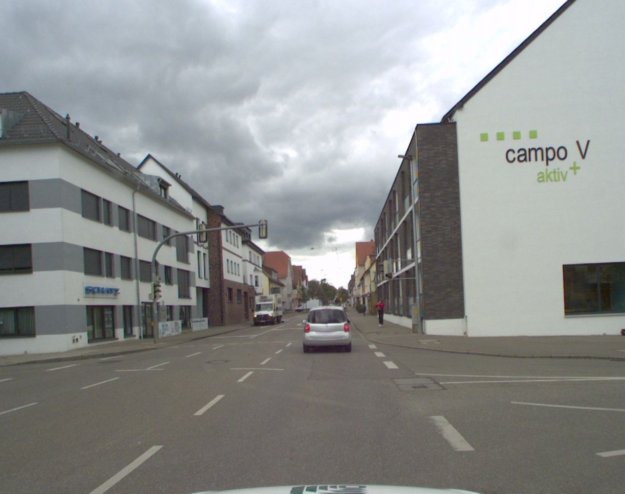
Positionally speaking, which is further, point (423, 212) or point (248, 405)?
point (423, 212)

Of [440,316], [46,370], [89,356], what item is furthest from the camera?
[440,316]

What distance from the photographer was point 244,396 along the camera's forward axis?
25.6 feet

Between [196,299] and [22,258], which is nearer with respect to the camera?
[22,258]

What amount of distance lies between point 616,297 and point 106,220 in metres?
26.0

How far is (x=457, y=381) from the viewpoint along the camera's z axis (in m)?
8.70

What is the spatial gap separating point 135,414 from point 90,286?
1801cm

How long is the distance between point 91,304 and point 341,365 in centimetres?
1598

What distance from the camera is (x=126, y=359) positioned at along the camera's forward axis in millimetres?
16323

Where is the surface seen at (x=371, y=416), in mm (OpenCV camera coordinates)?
(818, 2306, 6160)

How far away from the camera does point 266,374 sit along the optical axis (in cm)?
1033

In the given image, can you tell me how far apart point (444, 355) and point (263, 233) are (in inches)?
498

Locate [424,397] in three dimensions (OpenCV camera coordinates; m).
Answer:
(1.84, 2.41, 7.27)

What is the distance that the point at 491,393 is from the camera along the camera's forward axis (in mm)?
7378

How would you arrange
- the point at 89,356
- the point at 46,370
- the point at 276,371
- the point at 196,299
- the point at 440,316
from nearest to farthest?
the point at 276,371
the point at 46,370
the point at 89,356
the point at 440,316
the point at 196,299

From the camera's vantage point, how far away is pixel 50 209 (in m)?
21.1

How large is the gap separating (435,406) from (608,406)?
2.36m

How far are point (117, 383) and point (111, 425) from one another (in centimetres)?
431

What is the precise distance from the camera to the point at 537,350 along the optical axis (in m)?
14.5

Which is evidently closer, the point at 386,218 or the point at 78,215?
the point at 78,215

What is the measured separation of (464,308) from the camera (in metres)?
20.6

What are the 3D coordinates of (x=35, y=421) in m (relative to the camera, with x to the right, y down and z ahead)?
(-3.99, 2.50, 6.53)

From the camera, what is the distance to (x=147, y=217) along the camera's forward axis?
30468 mm
